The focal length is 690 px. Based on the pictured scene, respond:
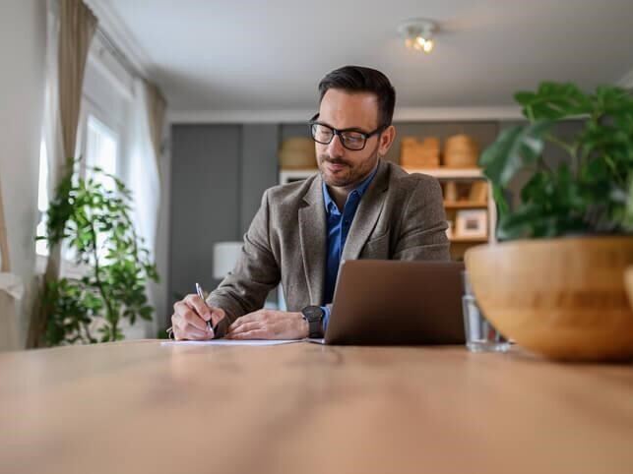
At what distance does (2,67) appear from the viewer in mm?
3299

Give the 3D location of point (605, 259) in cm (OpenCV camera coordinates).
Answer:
(22, 2, 53)

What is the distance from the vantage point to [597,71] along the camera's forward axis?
17.6 feet

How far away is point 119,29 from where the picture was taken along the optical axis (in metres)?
4.56

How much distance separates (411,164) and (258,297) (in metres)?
4.22

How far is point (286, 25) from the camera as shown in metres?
4.44

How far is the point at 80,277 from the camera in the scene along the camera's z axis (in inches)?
177

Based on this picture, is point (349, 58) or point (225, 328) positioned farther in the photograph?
point (349, 58)

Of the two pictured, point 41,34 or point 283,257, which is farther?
point 41,34

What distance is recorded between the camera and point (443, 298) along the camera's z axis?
3.63 ft

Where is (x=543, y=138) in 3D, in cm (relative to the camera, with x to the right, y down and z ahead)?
(19, -8, 56)

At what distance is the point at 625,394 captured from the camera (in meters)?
0.41

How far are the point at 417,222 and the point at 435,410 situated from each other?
64.9 inches

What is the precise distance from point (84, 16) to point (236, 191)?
2.71m

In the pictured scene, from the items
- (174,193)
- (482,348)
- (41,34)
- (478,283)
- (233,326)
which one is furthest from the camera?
(174,193)

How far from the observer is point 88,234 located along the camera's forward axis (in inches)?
146

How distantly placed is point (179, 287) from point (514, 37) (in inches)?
145

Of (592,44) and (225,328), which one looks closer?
(225,328)

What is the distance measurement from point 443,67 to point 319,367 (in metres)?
4.89

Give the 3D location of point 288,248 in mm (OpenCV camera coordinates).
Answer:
(-84, 34, 2089)

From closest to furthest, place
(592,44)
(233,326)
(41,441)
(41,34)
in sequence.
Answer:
(41,441) → (233,326) → (41,34) → (592,44)

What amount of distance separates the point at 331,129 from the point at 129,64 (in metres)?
3.38

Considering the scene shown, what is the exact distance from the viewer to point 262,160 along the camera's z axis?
6.49 metres
